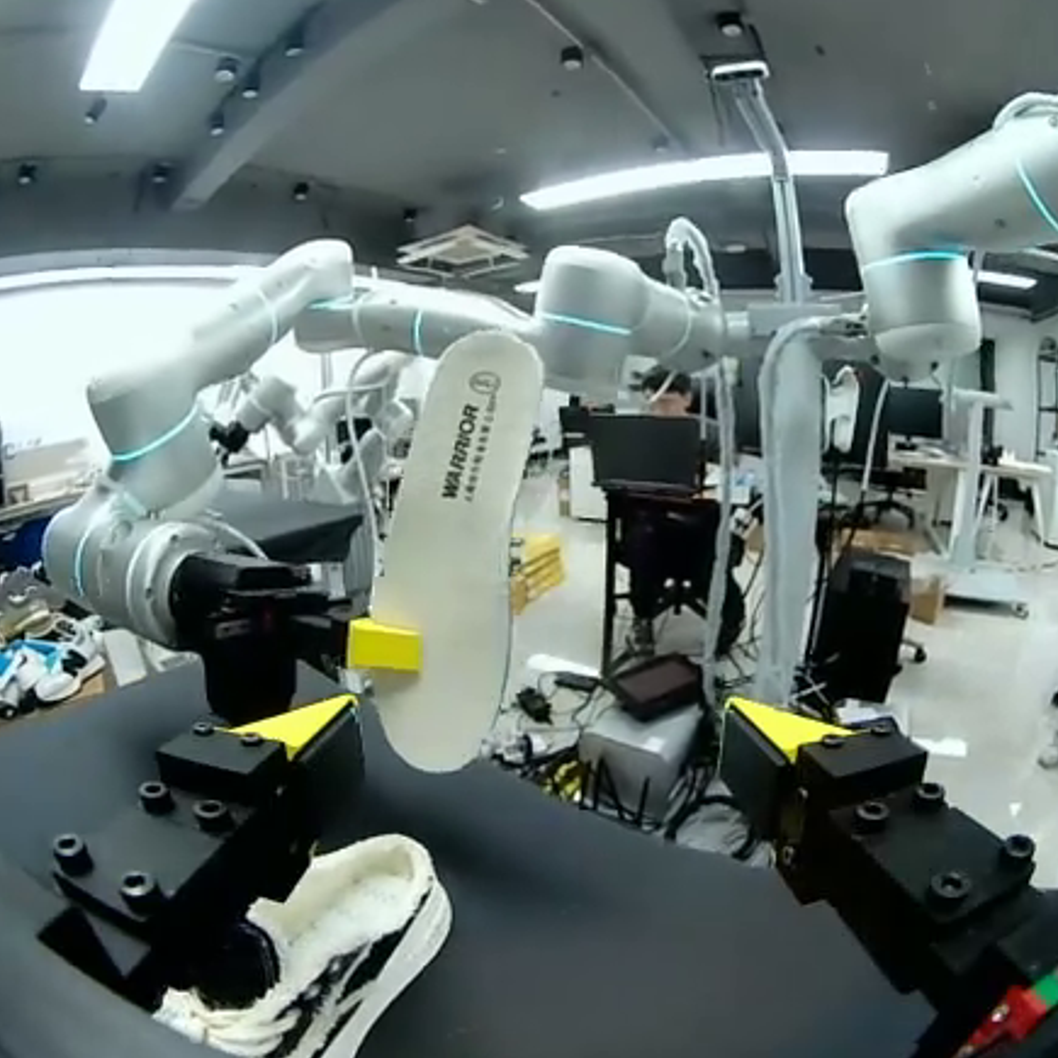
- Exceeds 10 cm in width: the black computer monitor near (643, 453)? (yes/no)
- yes
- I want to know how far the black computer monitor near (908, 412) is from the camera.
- 303.8 cm
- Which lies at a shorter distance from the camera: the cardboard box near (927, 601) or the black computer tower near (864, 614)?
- the black computer tower
